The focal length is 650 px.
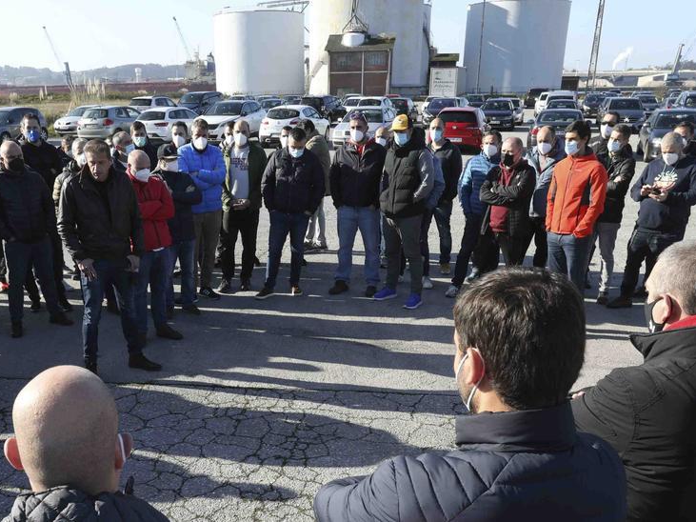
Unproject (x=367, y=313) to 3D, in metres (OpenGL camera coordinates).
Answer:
(0.18, -0.52, -6.44)

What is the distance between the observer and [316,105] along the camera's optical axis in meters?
29.4

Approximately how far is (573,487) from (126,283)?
4.21 metres

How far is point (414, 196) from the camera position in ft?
20.7

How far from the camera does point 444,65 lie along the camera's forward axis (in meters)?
52.6

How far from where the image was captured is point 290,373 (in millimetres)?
5073

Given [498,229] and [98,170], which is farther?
[498,229]

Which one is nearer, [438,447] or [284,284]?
[438,447]

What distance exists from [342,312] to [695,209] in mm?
7610

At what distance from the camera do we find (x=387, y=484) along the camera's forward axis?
1361 mm

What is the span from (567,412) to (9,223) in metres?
5.24

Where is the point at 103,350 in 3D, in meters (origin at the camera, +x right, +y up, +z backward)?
(-2.12, -0.77, -5.38)

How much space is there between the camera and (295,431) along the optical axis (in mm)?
4189

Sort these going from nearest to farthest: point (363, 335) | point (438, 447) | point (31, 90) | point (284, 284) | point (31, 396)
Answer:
point (31, 396) < point (438, 447) < point (363, 335) < point (284, 284) < point (31, 90)

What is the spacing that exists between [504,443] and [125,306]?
161 inches

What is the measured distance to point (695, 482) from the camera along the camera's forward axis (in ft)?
6.62

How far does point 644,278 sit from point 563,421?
260 inches

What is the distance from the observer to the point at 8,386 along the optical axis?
4.68m

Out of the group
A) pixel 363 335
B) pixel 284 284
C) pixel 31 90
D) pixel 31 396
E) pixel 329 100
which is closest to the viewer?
pixel 31 396

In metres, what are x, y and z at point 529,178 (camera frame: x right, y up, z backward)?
(1.68, 0.77, -6.33)

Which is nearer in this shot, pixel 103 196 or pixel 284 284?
pixel 103 196

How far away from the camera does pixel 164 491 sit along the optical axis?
11.4ft

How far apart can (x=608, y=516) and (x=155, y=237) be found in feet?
14.7
